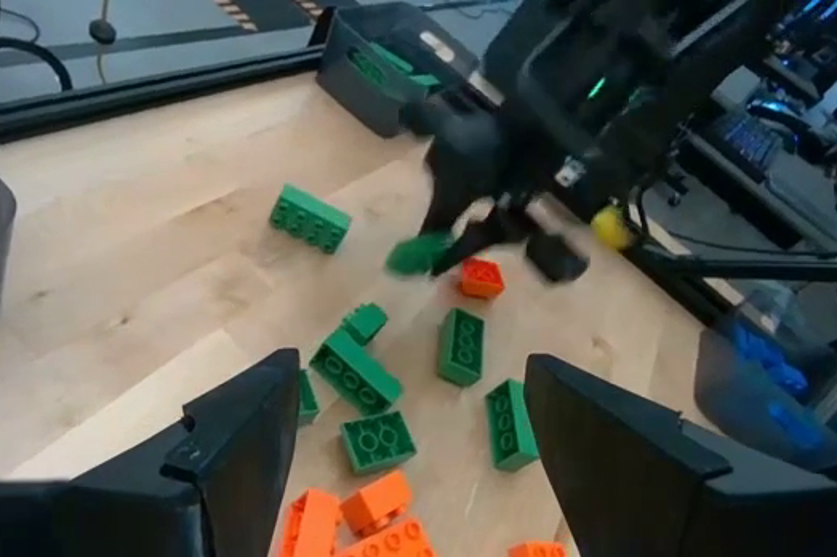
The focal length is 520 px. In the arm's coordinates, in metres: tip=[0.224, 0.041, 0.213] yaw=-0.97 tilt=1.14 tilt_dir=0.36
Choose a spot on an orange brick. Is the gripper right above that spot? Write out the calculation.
Orange brick: at (482, 279)
Spot straight below the gripper: below the picture
Offset right in the picture: about 0.214 m
Offset up in the picture: about 0.286 m
Picture right, in the arm's axes = (cos(yaw), sin(yaw)) = (cos(-0.97), sin(-0.97)) = (0.565, -0.825)
Picture up, in the arm's axes = (-sin(yaw), cos(yaw)) = (0.825, 0.565)
Move = offset right * picture right + offset up * picture up = 0.214 * (0.565, -0.825) + 0.286 * (0.825, 0.565) = (0.357, -0.015) m
Goal = tip + move = (0.224, 0.041) + (0.357, -0.015) = (0.581, 0.026) m
Distance to move = sqrt(0.357^2 + (-0.015)^2) = 0.357 m
Lined up (within 0.02 m)? 0.357 >= 0.02, so no
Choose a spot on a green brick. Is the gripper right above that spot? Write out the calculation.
Green brick: at (418, 253)
Spot straight below the gripper: below the picture
Offset right in the picture: about 0.118 m
Offset up in the picture: about 0.245 m
Picture right, in the arm's axes = (cos(yaw), sin(yaw)) = (cos(-0.97), sin(-0.97)) = (0.565, -0.825)
Picture up, in the arm's axes = (-sin(yaw), cos(yaw)) = (0.825, 0.565)
Move = offset right * picture right + offset up * picture up = 0.118 * (0.565, -0.825) + 0.245 * (0.825, 0.565) = (0.269, 0.041) m
Goal = tip + move = (0.224, 0.041) + (0.269, 0.041) = (0.493, 0.082) m
Distance to move = sqrt(0.269^2 + 0.041^2) = 0.272 m
Lined up (within 0.02 m)? 0.272 >= 0.02, so no
